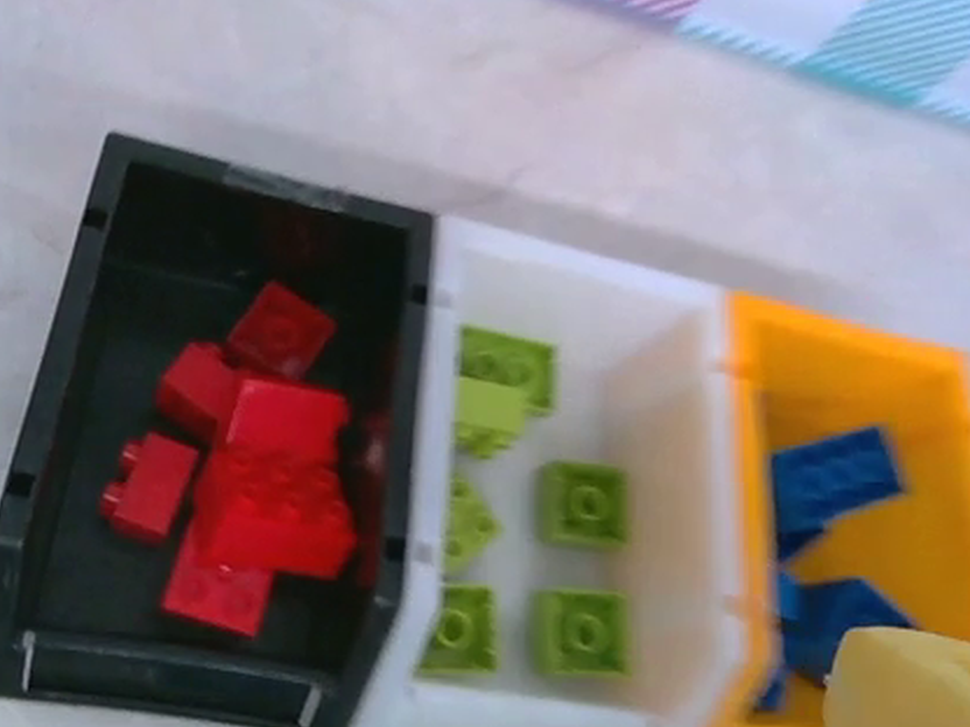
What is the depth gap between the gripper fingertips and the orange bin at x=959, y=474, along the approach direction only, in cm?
23.7 centimetres
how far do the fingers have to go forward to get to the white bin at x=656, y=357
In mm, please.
267 millimetres
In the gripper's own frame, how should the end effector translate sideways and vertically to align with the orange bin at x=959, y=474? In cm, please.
right by 24.2 centimetres and down by 13.9 centimetres
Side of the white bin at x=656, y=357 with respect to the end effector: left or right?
right
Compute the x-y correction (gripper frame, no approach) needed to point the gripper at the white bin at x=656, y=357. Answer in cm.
right by 12.1 centimetres and down by 10.1 centimetres
